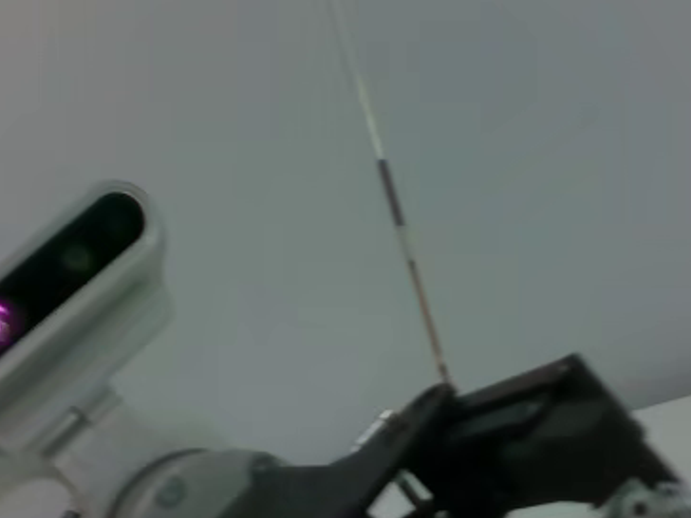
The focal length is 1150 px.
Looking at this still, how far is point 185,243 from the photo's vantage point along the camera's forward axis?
2.313ft

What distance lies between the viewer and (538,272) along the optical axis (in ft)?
2.35

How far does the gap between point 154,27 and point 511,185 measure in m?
0.23

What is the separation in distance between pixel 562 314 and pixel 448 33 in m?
0.19

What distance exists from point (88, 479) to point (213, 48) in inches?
14.14

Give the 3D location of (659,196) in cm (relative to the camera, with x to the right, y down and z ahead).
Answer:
(19.2, -3.8, 70.5)

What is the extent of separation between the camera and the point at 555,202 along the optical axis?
703 mm

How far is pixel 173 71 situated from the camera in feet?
2.20

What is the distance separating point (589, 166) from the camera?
2.286ft

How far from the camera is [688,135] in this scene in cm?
69.2

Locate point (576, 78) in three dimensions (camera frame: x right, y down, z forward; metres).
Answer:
(0.135, -0.106, 0.679)

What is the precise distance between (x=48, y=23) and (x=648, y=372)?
426mm

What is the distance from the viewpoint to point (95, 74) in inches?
26.35

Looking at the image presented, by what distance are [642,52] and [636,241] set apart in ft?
0.38

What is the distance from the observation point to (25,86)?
2.201 ft

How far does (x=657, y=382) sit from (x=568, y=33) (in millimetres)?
236

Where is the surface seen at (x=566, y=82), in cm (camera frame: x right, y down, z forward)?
(13.0, -10.3, 68.0)

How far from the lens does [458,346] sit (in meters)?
0.73
